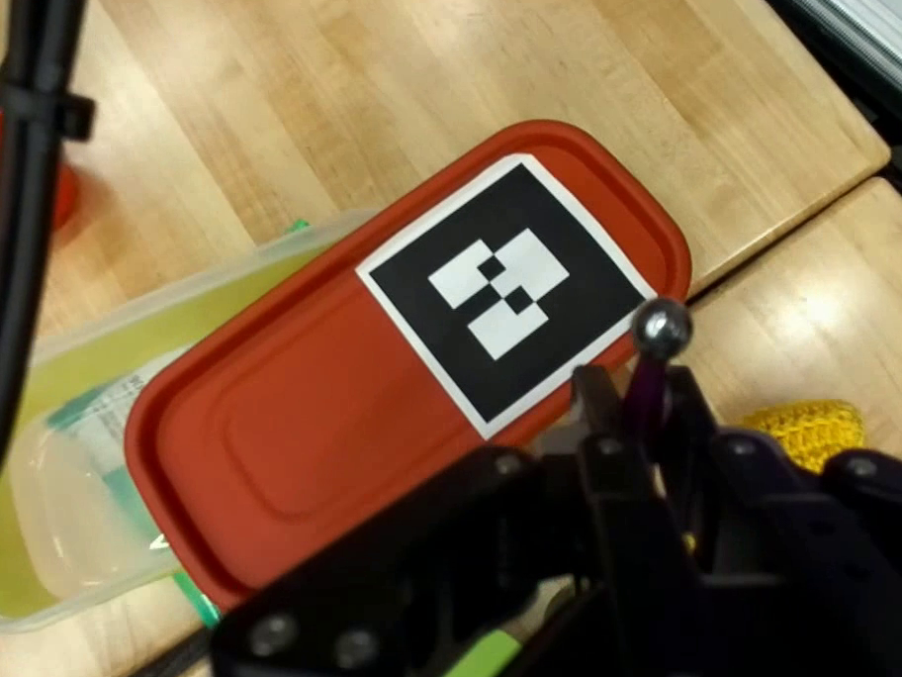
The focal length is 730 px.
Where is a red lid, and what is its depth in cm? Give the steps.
Location: (299, 434)
Edges: (161, 529), (648, 192)
Size in pixels = √((648 - 161)² + (529 - 192)²) = 592 px
Real size ≈ 23.5 cm
Distance = focal length · real size / size in pixels = 730 · 23.5 / 592 = 29.0 cm
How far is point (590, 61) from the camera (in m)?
0.465
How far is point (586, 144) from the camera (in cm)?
31.6
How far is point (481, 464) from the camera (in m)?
0.119
